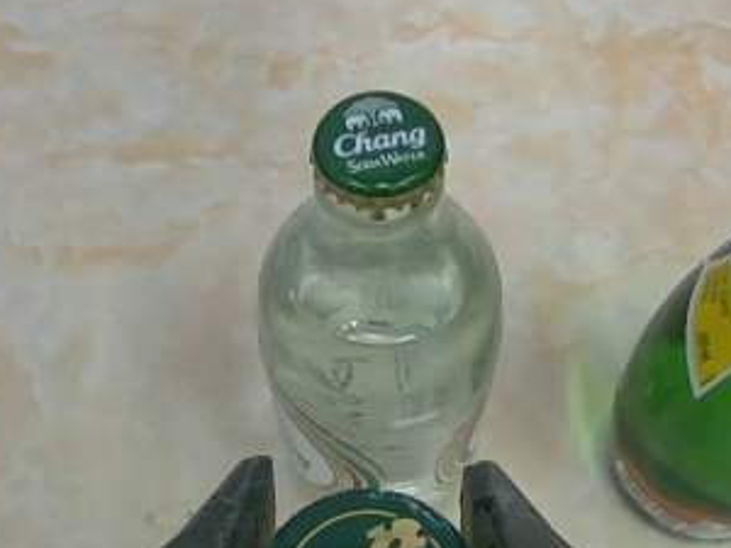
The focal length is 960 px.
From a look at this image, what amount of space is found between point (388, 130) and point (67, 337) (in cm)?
21.2

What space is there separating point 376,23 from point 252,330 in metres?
0.169

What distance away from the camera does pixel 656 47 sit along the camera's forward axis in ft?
1.441

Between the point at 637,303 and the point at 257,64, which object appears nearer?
the point at 637,303

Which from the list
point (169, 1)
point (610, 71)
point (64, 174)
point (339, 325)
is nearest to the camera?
point (339, 325)

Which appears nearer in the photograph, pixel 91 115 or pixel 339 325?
pixel 339 325

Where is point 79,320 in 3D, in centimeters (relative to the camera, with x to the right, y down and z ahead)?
(-11.0, 1.8, 36.6)

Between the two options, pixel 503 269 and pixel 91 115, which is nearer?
pixel 503 269

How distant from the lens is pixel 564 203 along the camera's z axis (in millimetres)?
393

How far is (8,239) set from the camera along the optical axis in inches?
15.24

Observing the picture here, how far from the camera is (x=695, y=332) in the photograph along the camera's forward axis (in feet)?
0.804

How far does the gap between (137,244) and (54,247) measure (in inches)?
1.32

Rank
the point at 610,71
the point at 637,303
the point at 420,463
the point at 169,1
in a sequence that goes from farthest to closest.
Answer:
1. the point at 169,1
2. the point at 610,71
3. the point at 637,303
4. the point at 420,463

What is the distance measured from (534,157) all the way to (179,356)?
0.169m

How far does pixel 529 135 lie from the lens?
0.413 metres

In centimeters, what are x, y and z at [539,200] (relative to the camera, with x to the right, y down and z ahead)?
(7.1, -2.9, 39.4)

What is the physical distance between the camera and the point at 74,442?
1.110 ft

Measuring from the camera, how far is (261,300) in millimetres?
246

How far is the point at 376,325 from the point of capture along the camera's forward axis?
0.221 m

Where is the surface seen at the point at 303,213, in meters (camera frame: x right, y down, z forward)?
(-0.015, -0.014, 0.226)

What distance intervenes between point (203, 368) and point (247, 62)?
6.09 inches

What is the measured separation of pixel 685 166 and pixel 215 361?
0.210m

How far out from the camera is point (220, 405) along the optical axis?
34.5cm
